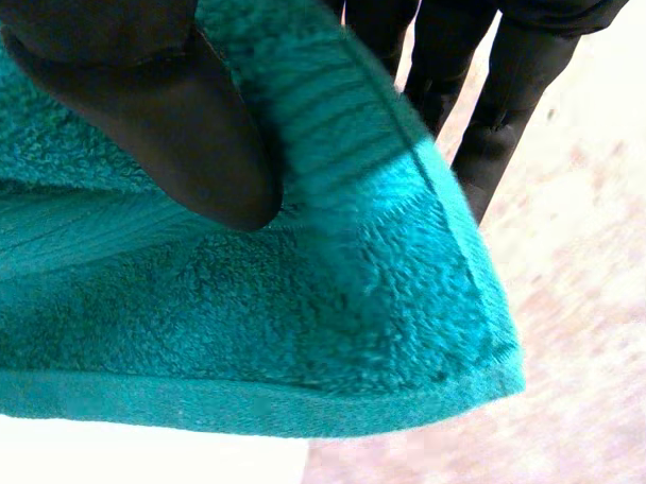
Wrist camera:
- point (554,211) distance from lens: 58 centimeters
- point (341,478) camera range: 68 centimeters
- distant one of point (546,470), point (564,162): point (546,470)
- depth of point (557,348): 64 centimeters
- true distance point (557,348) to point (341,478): 40 centimeters
